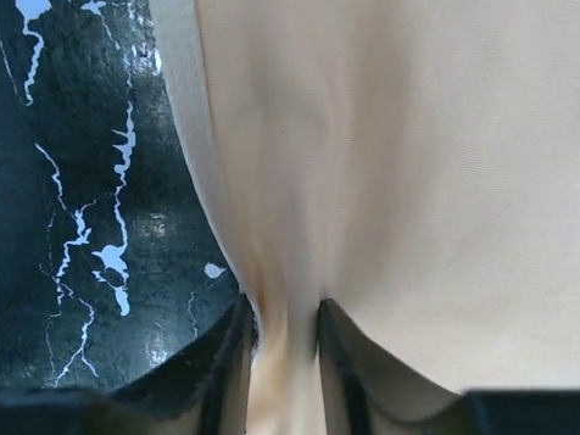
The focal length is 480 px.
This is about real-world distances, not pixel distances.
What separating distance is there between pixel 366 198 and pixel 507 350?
0.072m

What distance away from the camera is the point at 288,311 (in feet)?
0.469

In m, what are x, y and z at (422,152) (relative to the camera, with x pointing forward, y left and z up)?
(0.125, -0.034, 0.017)

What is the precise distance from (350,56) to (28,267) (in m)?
0.114

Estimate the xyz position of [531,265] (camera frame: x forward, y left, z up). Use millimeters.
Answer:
(137, -71, -14)

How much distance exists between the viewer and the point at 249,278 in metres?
0.141

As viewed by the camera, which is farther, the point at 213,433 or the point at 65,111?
the point at 65,111

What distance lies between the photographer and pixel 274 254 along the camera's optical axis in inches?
5.35

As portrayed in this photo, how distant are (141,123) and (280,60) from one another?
4.0 centimetres

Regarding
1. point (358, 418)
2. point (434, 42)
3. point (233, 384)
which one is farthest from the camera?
point (434, 42)

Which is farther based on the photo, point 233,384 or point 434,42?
point 434,42

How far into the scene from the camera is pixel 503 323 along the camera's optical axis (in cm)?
14.6

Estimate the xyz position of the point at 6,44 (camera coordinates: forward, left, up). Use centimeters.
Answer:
(11.9, 6.9, 4.2)

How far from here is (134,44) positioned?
11.8 cm

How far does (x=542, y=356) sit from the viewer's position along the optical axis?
15.1cm

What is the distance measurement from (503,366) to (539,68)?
0.094 m

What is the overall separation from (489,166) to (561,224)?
0.094ft

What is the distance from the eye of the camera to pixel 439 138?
123 mm

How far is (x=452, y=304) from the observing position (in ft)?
0.471

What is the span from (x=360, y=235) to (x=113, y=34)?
0.266ft

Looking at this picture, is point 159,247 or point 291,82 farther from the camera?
point 159,247

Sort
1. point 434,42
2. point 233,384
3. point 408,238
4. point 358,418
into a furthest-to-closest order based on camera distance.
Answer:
point 408,238 → point 434,42 → point 233,384 → point 358,418

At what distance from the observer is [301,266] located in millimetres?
136
